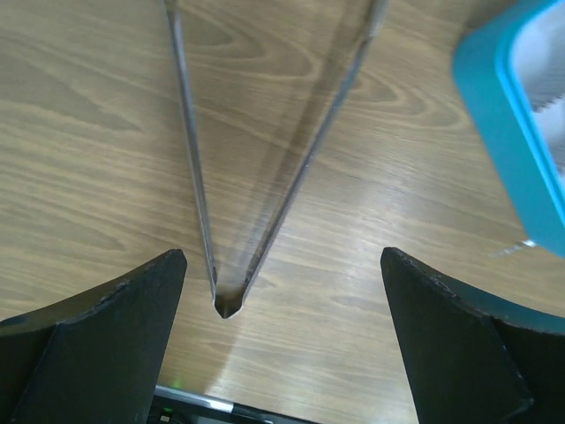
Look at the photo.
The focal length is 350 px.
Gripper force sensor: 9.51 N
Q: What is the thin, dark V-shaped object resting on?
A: The brown tabletop
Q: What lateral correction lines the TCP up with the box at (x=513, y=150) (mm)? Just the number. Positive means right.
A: 153
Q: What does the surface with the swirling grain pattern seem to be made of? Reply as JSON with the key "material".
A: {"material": "wood"}
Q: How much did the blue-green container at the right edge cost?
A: The photo can't show what the container cost, so I can't tell.
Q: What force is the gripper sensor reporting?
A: 9.51 N
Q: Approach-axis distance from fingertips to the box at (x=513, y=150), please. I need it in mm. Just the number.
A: 94
